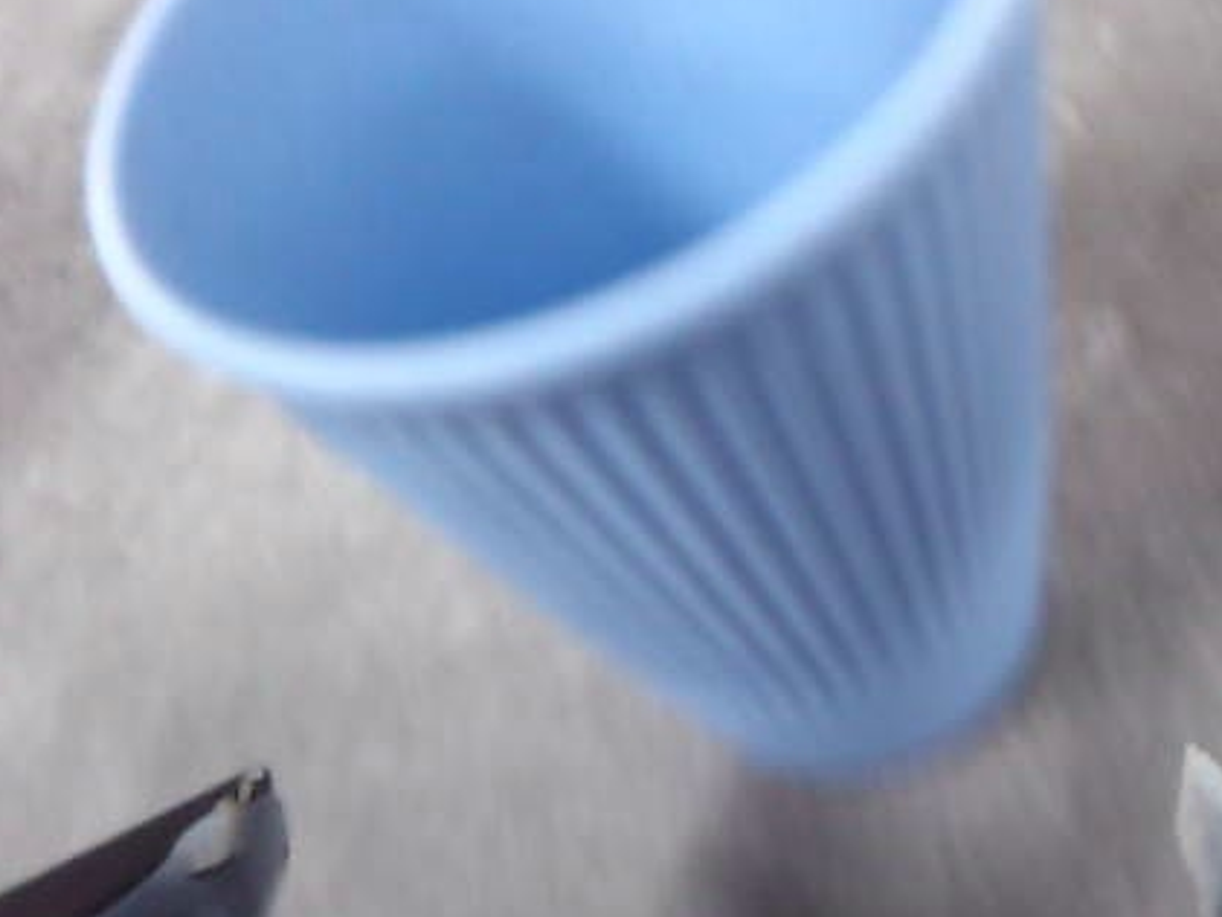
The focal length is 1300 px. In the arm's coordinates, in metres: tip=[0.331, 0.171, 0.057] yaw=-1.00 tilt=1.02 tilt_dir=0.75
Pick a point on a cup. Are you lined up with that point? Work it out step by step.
Cup: pixel (669, 355)
Going straight down, the gripper lands at: (744, 805)
Offset right in the image ≈ 0.013 m, ignoring height (the point only appears left of the landing spot because of the viewpoint)
Offset up in the image ≈ 0.000 m
Image right, in the arm's axes = (cos(yaw), sin(yaw)) = (cos(-1.00), sin(-1.00)) = (0.540, -0.841)
Image up, in the arm's axes = (-sin(yaw), cos(yaw)) = (0.841, 0.540)
Move = offset right × image right + offset up × image up = 0.013 × (0.540, -0.841) + 0.000 × (0.841, 0.540) = (0.007, -0.011) m
Goal = tip + move = (0.331, 0.171) + (0.007, -0.011) = (0.338, 0.160) m
Distance to move = √(0.007² + (-0.011)²) = 0.013 m
Lined up (within 0.02 m)? 0.013 < 0.02, so yes
